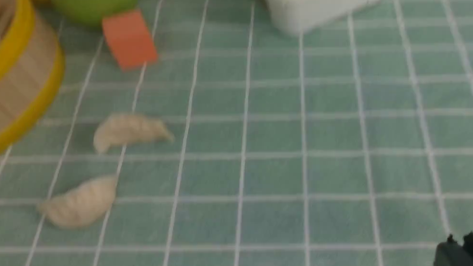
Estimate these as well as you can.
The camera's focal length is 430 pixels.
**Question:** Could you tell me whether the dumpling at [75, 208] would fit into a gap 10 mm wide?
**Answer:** No.

